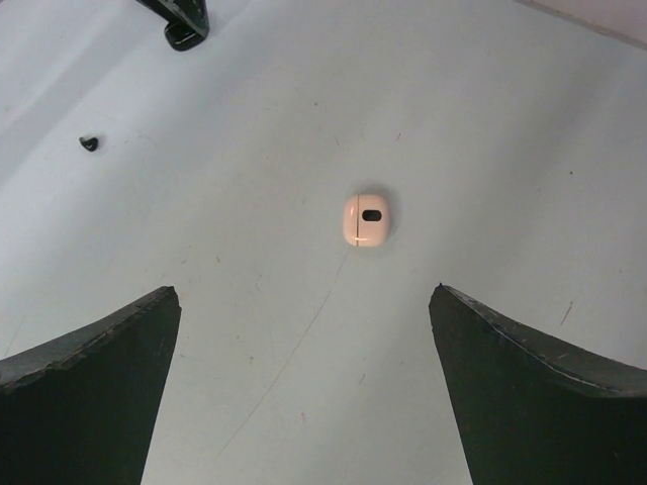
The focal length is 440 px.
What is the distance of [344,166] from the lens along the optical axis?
47.5 centimetres

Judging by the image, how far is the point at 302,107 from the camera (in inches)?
20.00

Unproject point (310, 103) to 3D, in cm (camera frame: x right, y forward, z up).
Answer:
(-1.6, 50.8, 16.2)

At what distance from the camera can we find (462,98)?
0.492 m

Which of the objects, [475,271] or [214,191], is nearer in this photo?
[475,271]

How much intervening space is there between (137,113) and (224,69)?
0.121 m

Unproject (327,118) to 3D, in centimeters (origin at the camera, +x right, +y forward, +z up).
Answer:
(0.3, 49.9, 14.2)

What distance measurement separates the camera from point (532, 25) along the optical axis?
520 millimetres

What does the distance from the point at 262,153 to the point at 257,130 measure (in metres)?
0.032

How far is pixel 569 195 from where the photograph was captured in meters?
0.439

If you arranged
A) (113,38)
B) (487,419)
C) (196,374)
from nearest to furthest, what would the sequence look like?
1. (487,419)
2. (196,374)
3. (113,38)

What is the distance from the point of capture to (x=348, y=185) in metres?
0.466

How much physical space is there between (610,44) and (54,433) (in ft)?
2.033

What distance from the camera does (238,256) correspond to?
0.449m

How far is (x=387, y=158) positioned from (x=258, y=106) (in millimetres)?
168

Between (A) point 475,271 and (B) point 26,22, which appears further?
(B) point 26,22

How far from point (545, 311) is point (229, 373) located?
29.7cm

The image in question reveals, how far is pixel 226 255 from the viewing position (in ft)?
1.480

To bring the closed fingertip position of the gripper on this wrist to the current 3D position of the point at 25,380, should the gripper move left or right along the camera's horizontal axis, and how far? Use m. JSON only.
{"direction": "left", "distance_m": 0.042}

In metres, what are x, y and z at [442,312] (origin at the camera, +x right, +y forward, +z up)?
(0.038, 0.140, -0.022)

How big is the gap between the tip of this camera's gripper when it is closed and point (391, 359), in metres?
0.274

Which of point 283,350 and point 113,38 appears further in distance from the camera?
point 113,38

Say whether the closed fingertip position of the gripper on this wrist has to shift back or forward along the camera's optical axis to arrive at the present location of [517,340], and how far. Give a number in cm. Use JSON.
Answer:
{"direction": "back", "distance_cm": 5.3}

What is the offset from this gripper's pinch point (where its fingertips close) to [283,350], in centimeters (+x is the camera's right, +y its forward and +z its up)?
(-3.2, 26.2, -8.4)

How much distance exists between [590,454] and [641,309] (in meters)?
0.407

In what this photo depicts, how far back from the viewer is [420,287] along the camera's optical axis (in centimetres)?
42.0

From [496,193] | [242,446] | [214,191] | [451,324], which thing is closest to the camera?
[451,324]
